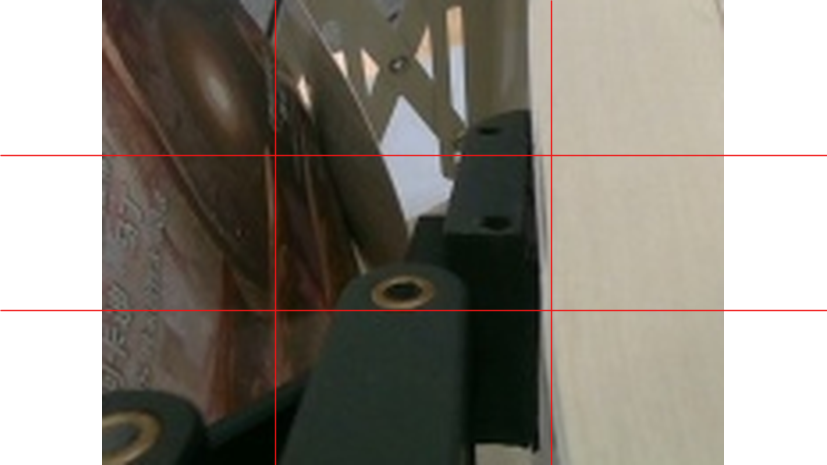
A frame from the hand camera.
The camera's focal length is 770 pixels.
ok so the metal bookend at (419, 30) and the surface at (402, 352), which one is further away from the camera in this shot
The metal bookend at (419, 30).

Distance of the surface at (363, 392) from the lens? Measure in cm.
6.7 centimeters.

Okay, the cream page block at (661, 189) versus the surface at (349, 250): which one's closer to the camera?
The cream page block at (661, 189).

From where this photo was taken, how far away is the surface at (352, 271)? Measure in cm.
28.4 centimeters.

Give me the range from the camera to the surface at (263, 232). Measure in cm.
21.3 centimeters.

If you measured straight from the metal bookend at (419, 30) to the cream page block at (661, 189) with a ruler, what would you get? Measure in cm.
24.6 centimeters.

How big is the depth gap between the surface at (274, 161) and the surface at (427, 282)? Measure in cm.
16.0 centimeters.

